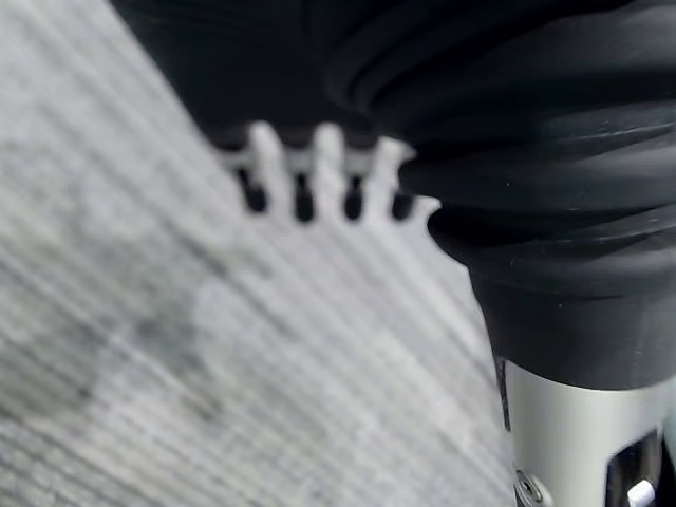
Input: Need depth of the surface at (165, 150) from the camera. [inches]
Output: Roughly 11 inches
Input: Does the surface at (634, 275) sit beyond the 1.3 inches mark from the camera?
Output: Yes
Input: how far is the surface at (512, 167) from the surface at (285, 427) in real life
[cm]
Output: Roughly 29 centimetres
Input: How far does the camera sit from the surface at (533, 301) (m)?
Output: Roughly 0.08 metres
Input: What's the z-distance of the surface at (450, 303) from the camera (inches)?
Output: Roughly 18 inches
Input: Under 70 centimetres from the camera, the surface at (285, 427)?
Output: Yes
